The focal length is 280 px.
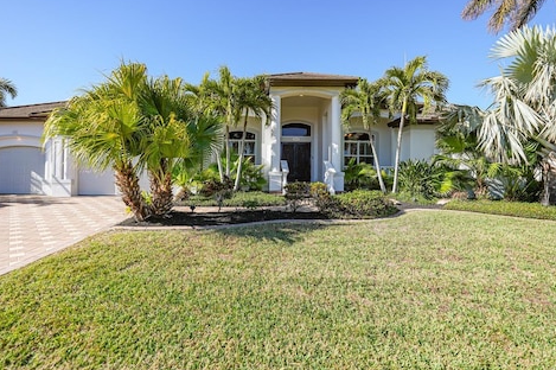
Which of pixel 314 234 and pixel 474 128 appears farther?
pixel 474 128

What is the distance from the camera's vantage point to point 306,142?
18.5 metres

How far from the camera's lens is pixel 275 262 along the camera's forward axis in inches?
195

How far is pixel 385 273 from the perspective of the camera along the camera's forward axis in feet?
15.5

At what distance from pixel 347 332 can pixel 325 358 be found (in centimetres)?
49

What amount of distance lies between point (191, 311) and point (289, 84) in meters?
13.2

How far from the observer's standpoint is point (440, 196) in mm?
12674

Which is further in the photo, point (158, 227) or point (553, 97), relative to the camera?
point (553, 97)

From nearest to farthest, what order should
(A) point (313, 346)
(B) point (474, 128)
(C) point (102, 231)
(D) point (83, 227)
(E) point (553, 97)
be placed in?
(A) point (313, 346), (C) point (102, 231), (D) point (83, 227), (E) point (553, 97), (B) point (474, 128)

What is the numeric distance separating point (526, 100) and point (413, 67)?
4.13 meters

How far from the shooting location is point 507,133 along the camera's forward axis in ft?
31.2

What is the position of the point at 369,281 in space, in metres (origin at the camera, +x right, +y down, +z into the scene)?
(1.37, 1.46, 4.44)

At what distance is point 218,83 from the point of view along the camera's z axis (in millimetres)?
12154

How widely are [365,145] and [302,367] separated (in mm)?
17311

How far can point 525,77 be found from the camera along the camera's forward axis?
31.9 feet

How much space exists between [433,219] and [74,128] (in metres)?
9.12

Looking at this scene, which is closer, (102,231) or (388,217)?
(102,231)

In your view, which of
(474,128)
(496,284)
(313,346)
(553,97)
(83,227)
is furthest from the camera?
(474,128)

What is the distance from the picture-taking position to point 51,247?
18.1 ft

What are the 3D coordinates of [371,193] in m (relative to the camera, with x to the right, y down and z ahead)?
(3.57, 0.32, 11.18)

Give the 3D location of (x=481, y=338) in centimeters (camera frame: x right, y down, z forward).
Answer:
(220, 166, 326)

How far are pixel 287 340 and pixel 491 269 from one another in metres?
3.94

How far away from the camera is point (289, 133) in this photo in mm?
18576
